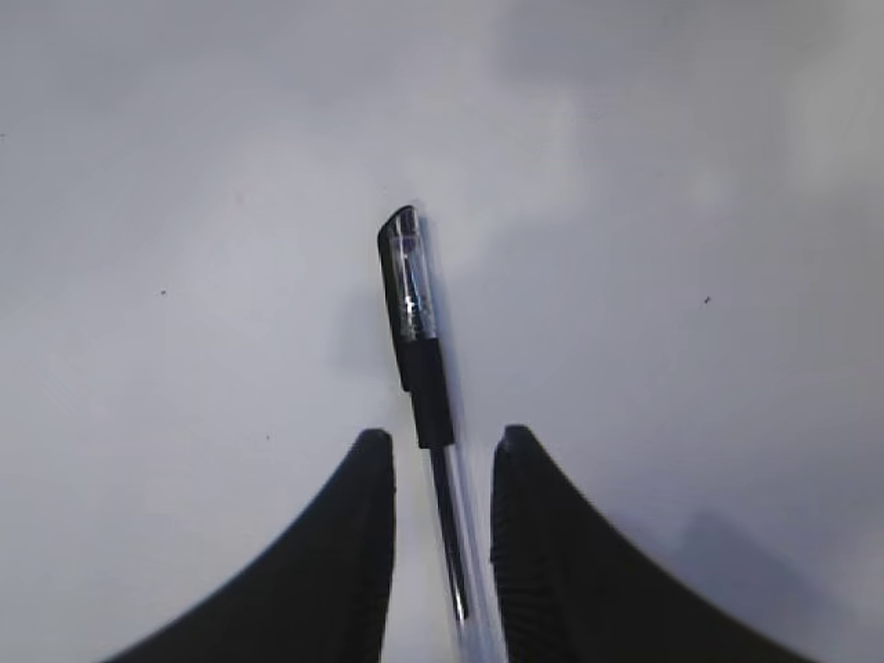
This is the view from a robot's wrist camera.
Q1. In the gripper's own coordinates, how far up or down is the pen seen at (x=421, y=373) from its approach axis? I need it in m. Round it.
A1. 0.02 metres down.

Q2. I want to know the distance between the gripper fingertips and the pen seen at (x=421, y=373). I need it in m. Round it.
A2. 0.07 metres.

